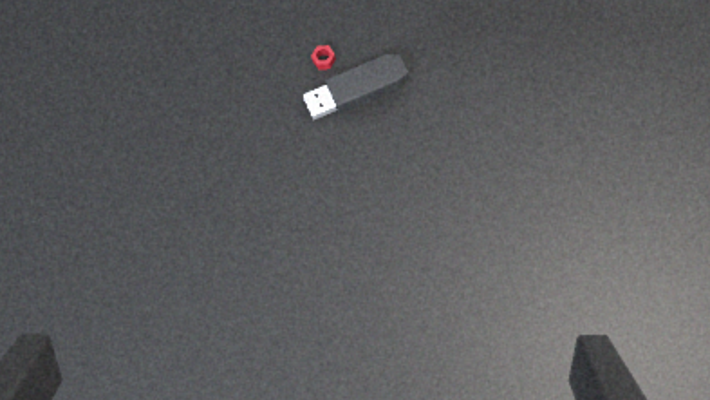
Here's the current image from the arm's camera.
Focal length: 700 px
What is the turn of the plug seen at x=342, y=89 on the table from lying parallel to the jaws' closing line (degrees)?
23 deg
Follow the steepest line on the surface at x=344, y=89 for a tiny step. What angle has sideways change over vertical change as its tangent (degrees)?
89 deg
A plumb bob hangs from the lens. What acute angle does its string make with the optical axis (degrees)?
20 deg
